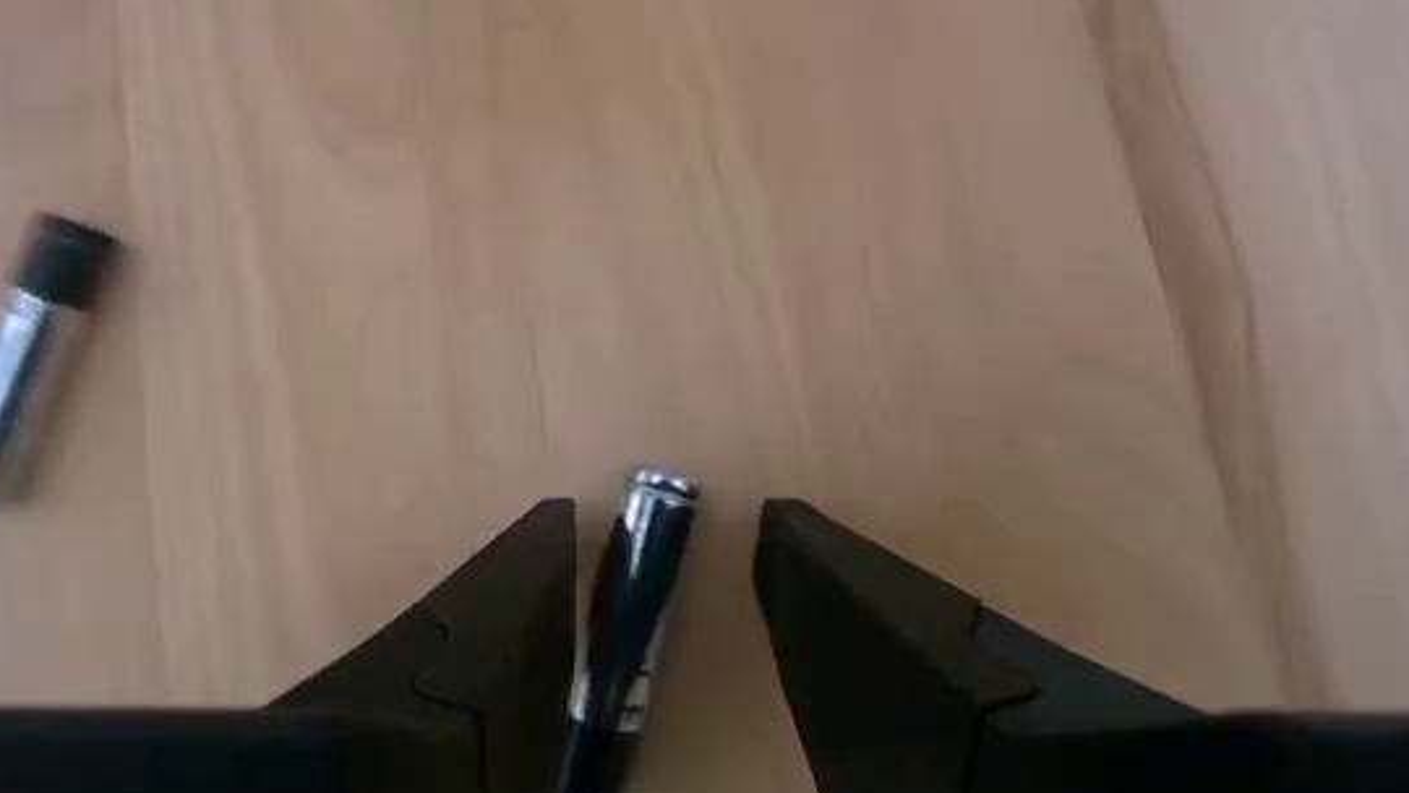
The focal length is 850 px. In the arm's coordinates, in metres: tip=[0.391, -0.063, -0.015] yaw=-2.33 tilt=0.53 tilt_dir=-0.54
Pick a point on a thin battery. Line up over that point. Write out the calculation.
Thin battery: at (624, 616)
Spot straight below the gripper: (687, 537)
Error right in the image ~ -0.007 m
Error up in the image ~ -0.010 m
Image right, in the arm's axes = (cos(yaw), sin(yaw)) = (cos(-2.33), sin(-2.33)) = (-0.688, -0.725)
Image up, in the arm's axes = (-sin(yaw), cos(yaw)) = (0.725, -0.688)
Move = error right * image right + error up * image up = -0.007 * (-0.688, -0.725) + (-0.010) * (0.725, -0.688) = (-0.002, 0.012) m
Target = tip + move = (0.391, -0.063) + (-0.002, 0.012) = (0.389, -0.051) m
Distance to move = sqrt((-0.002)**2 + 0.012**2) = 0.012 m
Lined up before moving (within 0.02 m)? 0.012 < 0.02, so yes
